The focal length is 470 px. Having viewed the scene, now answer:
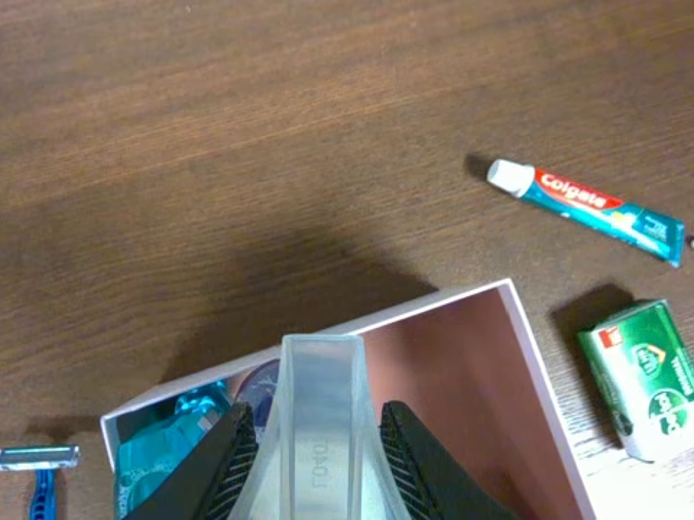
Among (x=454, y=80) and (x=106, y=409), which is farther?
(x=454, y=80)

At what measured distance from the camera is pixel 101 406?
10.82 inches

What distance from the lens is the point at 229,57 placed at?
315 millimetres

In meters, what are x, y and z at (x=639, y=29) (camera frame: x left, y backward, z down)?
(-0.220, -0.362, -0.174)

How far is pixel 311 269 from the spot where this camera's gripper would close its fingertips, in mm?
211

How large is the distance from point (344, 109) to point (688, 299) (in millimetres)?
274

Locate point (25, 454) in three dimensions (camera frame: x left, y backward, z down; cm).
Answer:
(18.0, -25.1, 10.9)

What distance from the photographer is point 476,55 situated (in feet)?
1.12

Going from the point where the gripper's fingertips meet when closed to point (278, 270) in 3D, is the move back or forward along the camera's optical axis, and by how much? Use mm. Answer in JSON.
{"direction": "forward", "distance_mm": 205}

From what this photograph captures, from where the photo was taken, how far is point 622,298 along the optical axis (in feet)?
1.08

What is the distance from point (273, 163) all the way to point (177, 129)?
0.222 ft

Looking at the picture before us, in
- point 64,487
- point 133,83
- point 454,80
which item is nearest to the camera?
point 64,487

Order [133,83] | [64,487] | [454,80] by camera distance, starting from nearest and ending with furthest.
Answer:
[64,487] < [133,83] < [454,80]

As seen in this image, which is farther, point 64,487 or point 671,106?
point 671,106

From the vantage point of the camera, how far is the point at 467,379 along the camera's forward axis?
30.6 cm

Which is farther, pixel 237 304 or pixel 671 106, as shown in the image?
pixel 671 106

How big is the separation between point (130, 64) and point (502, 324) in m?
0.28

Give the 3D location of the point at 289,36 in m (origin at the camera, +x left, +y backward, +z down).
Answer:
(0.040, -0.323, -0.155)

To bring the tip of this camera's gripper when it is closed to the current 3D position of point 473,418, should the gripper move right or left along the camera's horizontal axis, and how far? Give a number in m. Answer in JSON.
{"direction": "right", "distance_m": 0.086}

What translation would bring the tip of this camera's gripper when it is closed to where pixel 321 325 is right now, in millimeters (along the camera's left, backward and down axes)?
(11, -204, 8)

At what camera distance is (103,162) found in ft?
0.96

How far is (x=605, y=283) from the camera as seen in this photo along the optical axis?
33.0cm

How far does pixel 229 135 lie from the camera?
1.010 ft

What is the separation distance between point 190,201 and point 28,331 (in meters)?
0.13

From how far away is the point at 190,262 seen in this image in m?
0.29

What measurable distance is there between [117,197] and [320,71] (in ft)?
0.52

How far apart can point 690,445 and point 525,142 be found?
218mm
